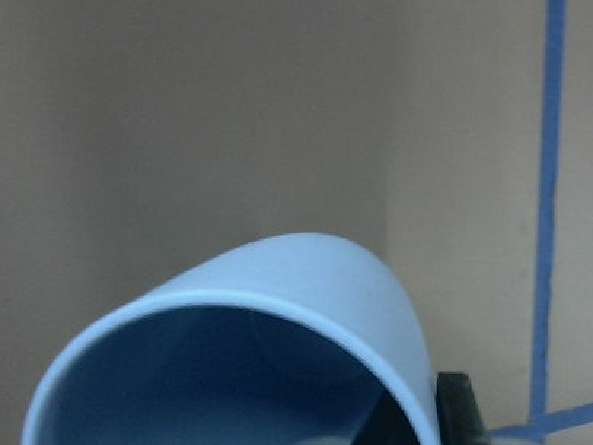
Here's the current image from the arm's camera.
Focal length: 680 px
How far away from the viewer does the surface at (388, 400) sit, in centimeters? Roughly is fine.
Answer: about 14cm
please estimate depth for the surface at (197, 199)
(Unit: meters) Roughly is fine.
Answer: about 0.22m
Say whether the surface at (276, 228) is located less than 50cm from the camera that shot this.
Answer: yes
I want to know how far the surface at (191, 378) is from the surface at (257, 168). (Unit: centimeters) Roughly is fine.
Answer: about 7cm
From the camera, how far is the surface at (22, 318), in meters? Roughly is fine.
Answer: about 0.21m
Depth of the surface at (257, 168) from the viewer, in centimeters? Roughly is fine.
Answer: about 23cm
